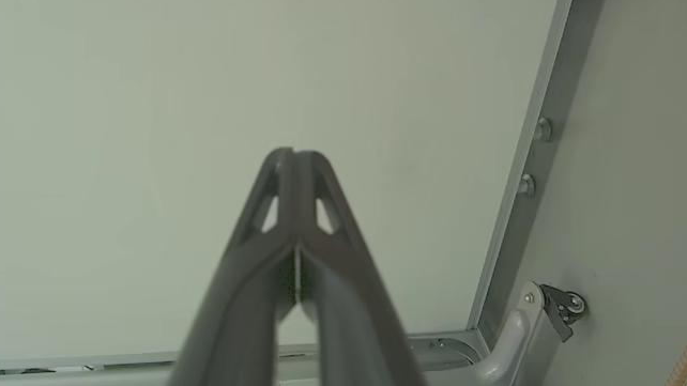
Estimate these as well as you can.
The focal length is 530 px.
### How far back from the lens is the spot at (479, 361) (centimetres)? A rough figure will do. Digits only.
90

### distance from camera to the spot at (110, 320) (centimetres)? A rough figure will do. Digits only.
85

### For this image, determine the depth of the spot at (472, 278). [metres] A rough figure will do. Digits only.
0.95

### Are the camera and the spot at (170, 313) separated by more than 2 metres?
Nope.

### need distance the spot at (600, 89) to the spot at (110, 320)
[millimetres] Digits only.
813

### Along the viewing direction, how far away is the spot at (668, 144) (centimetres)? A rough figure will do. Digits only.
64

